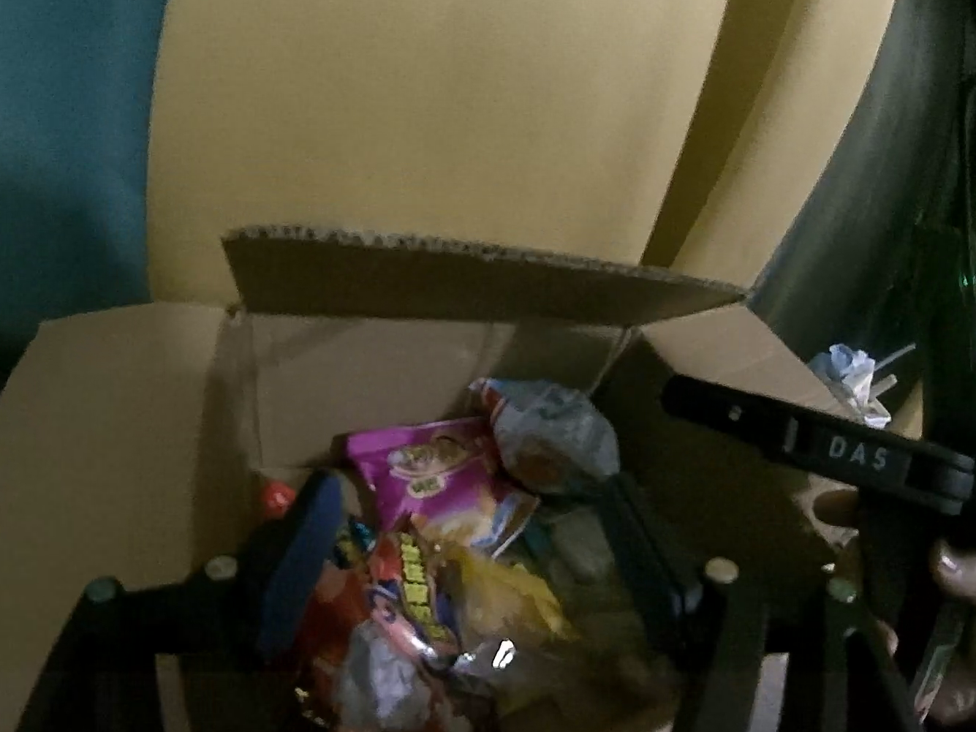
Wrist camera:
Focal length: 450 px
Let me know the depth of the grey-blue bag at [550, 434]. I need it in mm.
Close to 251 mm.
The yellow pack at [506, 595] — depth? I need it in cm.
I'd estimate 19.6 cm.
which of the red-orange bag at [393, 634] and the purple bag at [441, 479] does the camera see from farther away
I'd go with the purple bag.
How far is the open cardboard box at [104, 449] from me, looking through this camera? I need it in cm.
11.7 cm.
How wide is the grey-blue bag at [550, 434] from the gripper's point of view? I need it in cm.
About 6.7 cm.
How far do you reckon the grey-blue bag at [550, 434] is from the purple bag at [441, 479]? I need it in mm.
About 69 mm, straight-line.
